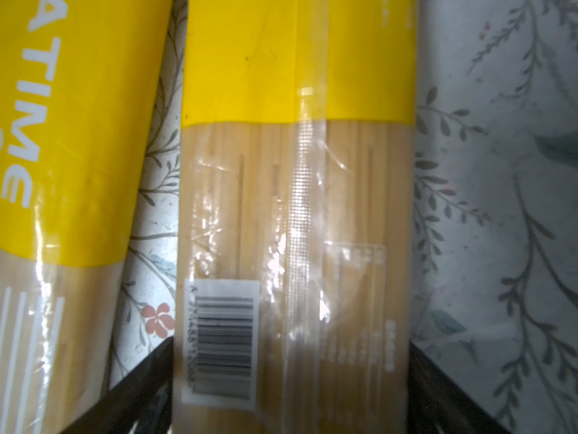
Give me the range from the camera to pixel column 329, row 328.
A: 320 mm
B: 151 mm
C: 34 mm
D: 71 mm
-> D
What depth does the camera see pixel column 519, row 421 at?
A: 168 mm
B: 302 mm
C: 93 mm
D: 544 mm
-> C
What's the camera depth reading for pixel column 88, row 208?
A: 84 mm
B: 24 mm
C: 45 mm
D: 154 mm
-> A
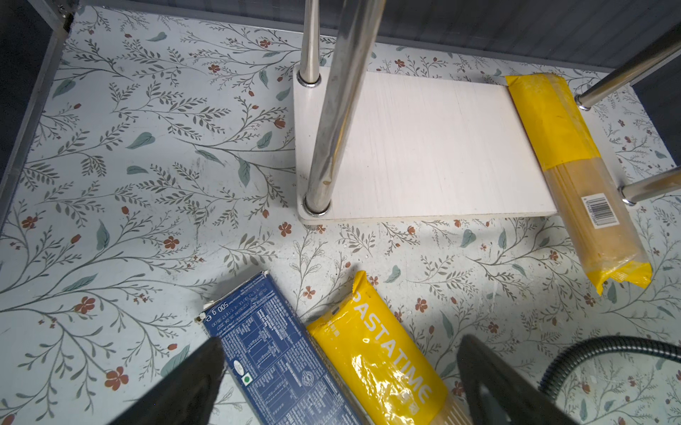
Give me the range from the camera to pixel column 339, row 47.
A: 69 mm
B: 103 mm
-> B
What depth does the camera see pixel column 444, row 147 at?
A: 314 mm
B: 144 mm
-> A
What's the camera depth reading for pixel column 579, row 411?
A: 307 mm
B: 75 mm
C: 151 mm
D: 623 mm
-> A
